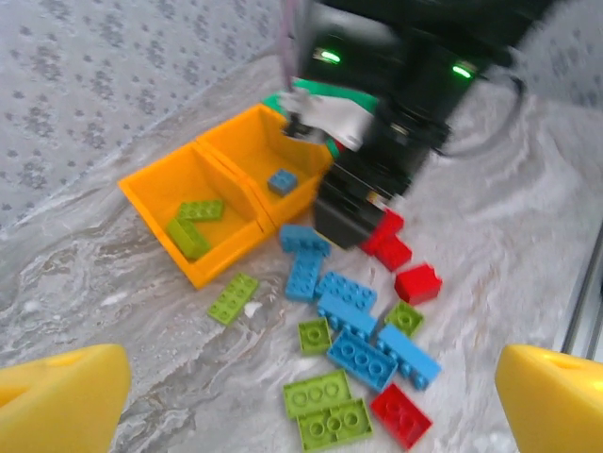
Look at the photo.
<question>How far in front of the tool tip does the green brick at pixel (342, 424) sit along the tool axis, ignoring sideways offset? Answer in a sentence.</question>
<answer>The gripper's remaining advance to be level with the green brick at pixel (342, 424) is 15.7 cm.</answer>
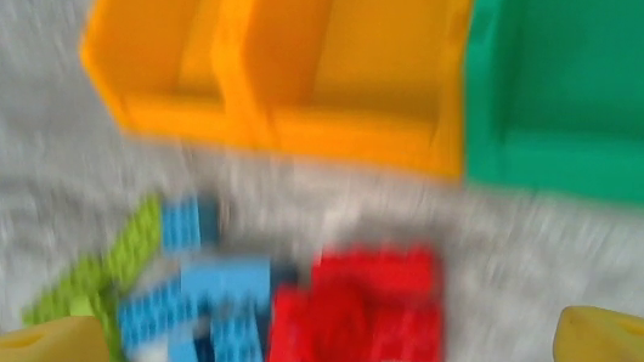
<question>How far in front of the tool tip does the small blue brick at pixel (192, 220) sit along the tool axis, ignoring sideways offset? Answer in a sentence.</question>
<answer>The gripper's remaining advance to be level with the small blue brick at pixel (192, 220) is 19.2 cm.</answer>
